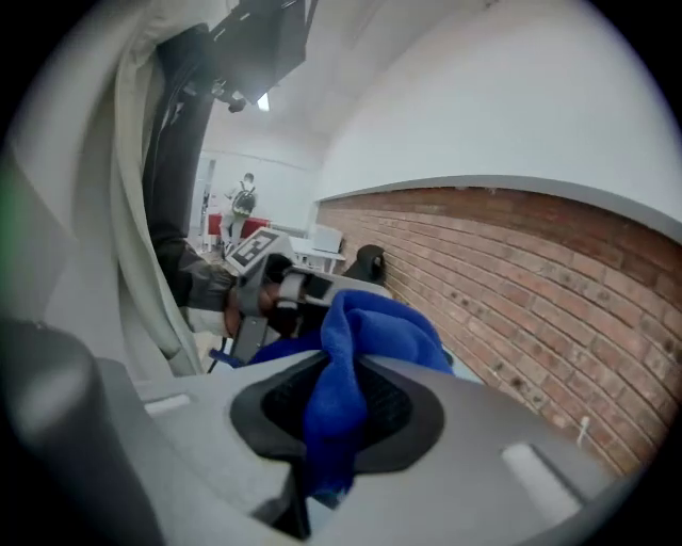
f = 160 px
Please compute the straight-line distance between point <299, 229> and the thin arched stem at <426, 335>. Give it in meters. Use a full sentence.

I can't answer that: there isn't a thin arched stem in the photo.

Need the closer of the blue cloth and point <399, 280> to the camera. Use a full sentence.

The nearer to the camera, of the blue cloth and point <399, 280>, is the blue cloth.

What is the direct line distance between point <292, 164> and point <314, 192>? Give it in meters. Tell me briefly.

From point <292, 164> to point <314, 192> it is 0.79 meters.

